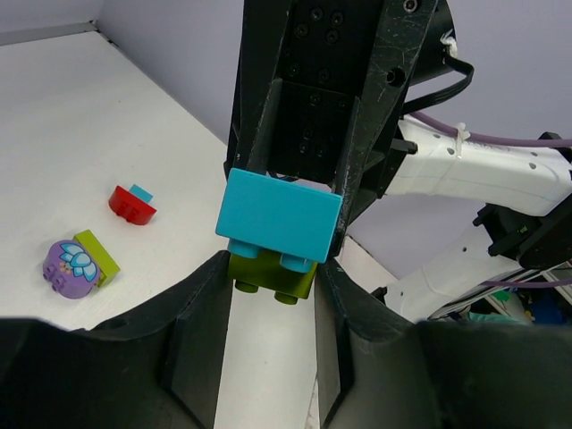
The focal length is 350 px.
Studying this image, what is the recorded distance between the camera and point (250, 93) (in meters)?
0.140

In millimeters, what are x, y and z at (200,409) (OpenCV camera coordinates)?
(-22, 52, 95)

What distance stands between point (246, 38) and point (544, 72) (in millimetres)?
630

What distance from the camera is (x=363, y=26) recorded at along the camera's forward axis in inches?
6.23

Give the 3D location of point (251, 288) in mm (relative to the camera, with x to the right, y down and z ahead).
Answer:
(-11, 25, 128)

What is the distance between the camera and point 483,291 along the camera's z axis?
500 millimetres

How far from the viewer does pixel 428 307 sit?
1.612 ft

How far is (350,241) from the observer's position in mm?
856

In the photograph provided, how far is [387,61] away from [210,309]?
0.392ft

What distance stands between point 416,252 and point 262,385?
20.66 inches

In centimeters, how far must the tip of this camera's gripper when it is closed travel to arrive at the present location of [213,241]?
44.0

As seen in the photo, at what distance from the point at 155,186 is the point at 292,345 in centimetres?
33.8

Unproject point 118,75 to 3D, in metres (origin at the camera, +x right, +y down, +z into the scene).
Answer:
(-0.311, -0.273, 0.656)

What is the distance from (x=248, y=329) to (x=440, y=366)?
0.515 metres

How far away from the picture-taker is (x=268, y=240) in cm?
9.1

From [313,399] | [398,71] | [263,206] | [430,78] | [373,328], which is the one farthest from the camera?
[313,399]

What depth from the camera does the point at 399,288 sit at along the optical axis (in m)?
0.524

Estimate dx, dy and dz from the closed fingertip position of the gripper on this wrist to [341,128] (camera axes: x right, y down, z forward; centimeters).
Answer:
(3.6, -6.4, 3.1)

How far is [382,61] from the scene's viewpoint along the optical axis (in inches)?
5.65

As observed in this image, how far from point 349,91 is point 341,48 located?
0.020m

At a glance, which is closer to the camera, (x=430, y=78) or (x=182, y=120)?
(x=430, y=78)

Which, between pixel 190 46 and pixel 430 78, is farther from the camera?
pixel 190 46

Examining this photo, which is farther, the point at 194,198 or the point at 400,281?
the point at 194,198

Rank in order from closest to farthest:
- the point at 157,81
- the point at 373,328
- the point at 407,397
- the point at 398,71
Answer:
the point at 407,397
the point at 373,328
the point at 398,71
the point at 157,81

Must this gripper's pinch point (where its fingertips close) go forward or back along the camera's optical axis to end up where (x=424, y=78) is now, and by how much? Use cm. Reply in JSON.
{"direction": "forward", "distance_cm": 9.1}

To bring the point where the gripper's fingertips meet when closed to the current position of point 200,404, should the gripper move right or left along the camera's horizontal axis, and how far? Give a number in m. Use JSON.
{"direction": "left", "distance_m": 0.017}

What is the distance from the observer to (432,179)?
1.024 ft
